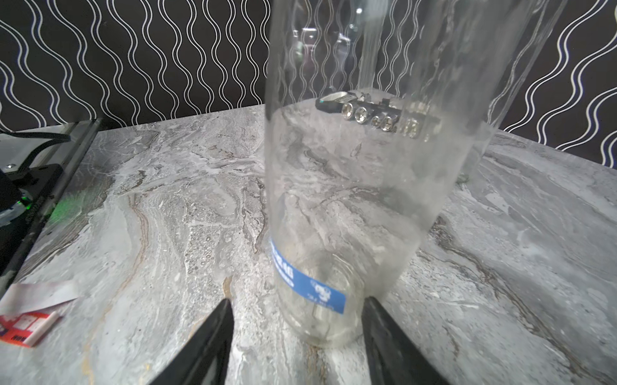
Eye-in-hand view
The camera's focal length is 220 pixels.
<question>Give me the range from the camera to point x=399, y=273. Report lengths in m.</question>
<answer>approx. 0.19 meters</answer>
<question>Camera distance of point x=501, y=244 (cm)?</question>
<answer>approx. 21 centimeters</answer>
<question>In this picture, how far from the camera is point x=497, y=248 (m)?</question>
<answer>approx. 0.21 meters</answer>
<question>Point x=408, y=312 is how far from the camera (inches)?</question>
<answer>approx. 7 inches</answer>
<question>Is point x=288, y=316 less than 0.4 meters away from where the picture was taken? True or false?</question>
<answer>true</answer>
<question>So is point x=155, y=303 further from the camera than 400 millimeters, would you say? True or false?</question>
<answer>false</answer>
